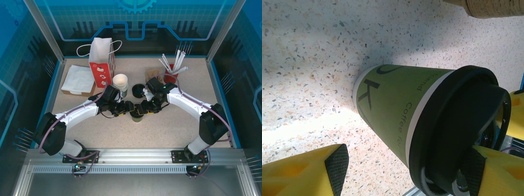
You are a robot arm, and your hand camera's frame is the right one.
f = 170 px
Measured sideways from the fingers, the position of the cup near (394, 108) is 0.007 m to the left.
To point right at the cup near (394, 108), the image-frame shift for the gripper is up.
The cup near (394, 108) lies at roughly 0.109 m from the camera.
